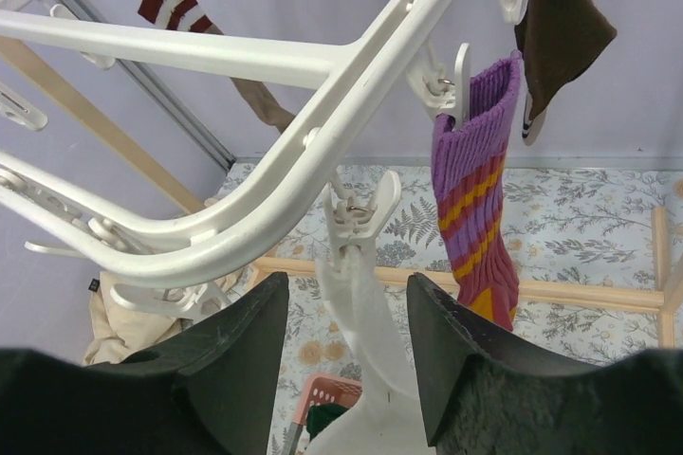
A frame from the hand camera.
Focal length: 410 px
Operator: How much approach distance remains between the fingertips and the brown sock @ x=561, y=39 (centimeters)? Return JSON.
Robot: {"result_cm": 20.4}
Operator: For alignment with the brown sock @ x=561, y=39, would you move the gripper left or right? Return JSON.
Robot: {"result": "right"}
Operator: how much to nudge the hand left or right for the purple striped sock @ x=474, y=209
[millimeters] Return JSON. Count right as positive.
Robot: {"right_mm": 67}
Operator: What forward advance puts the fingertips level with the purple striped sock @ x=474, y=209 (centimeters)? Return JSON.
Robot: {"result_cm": 6.7}
